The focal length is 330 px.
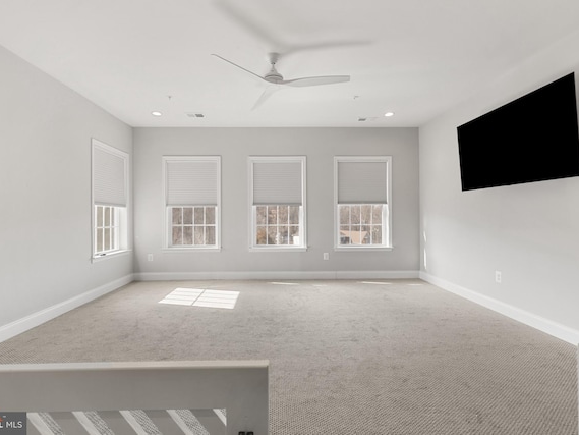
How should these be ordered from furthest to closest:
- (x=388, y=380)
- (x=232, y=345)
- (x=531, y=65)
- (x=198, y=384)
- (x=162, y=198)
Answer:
(x=162, y=198) > (x=531, y=65) > (x=232, y=345) > (x=388, y=380) > (x=198, y=384)

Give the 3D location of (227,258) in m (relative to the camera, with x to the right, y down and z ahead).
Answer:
(-1.08, 0.70, 5.60)

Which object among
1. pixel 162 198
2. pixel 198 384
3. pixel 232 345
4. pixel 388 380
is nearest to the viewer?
pixel 198 384

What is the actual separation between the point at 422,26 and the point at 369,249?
369cm

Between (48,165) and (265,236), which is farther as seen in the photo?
(265,236)

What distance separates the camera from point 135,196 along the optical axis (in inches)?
216

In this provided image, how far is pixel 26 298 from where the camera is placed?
3.16m

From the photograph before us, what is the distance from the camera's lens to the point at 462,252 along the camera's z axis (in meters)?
4.50

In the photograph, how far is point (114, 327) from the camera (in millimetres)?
3204

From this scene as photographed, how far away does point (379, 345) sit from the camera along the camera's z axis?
2.80 m

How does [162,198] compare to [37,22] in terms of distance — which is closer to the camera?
[37,22]

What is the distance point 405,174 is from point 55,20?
5.08 metres

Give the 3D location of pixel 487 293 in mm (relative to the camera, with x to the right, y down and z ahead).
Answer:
(2412, 929, 4019)

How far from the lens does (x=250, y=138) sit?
560 cm

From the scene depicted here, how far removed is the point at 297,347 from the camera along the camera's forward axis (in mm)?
2745

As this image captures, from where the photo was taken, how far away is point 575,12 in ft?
8.39

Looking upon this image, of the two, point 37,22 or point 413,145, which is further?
point 413,145

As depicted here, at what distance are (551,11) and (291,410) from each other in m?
3.39

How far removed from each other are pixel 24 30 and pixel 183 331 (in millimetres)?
2925

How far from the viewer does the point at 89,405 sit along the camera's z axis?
572mm

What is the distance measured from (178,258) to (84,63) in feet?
10.6

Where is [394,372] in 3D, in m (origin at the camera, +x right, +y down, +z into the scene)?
(0.74, 1.10, 2.33)

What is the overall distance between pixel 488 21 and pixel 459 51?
0.48 metres
